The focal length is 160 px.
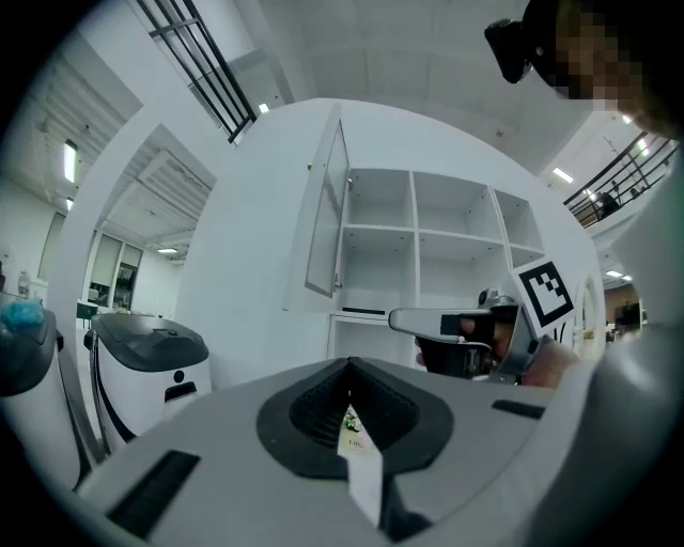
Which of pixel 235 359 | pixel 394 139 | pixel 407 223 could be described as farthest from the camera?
pixel 394 139

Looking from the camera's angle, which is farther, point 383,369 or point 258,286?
point 258,286

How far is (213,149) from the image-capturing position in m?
1.05

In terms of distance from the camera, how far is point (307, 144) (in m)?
1.10

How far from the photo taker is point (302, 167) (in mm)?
1030

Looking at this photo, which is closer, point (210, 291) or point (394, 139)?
point (210, 291)

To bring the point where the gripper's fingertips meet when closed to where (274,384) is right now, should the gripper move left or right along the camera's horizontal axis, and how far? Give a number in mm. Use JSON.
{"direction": "left", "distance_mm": 44}

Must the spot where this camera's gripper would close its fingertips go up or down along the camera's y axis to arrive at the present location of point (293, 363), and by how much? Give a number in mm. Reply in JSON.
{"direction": "down", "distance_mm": 393}

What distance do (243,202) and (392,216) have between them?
42.22 inches

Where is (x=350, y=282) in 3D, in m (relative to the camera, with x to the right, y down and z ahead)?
(0.029, 0.041, 0.767)

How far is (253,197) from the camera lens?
3.398 feet

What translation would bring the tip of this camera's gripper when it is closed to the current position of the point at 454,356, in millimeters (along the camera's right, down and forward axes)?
(118, 41, 41)

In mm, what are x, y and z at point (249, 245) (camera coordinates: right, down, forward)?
(-599, -184, 930)

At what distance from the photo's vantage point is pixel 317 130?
3.754 ft

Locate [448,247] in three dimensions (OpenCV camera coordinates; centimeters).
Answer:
(44.5, -11.5, 61.5)

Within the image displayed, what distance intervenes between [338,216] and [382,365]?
1.589 ft

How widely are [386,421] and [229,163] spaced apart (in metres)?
2.09

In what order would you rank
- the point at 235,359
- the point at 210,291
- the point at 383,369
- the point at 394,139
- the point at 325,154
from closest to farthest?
the point at 383,369 → the point at 325,154 → the point at 235,359 → the point at 210,291 → the point at 394,139

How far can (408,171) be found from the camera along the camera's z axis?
24.50 inches

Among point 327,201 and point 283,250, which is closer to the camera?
point 327,201

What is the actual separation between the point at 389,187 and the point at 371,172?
129mm

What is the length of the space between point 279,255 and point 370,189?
2.005 feet

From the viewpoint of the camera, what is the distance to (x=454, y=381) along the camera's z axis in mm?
62

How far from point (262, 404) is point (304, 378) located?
0.093 feet

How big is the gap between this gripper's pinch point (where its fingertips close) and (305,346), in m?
0.72

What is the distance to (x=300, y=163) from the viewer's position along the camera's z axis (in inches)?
41.13

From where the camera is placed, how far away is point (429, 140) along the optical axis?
0.97 metres
